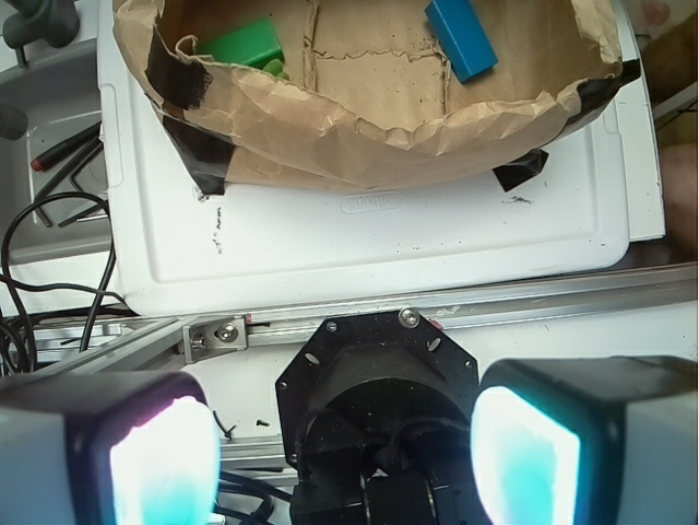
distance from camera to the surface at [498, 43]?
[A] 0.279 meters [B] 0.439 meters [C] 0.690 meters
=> [A]
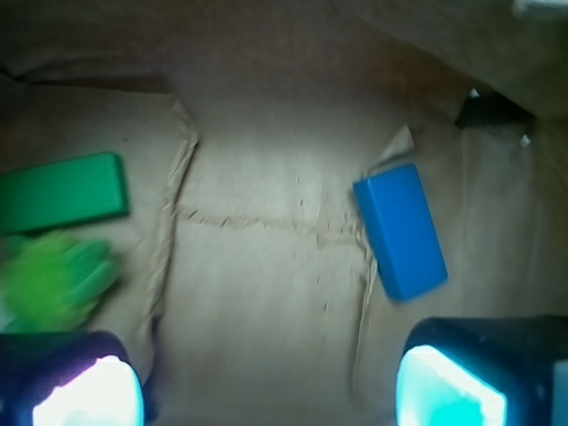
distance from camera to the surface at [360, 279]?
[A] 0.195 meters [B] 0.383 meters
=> [A]
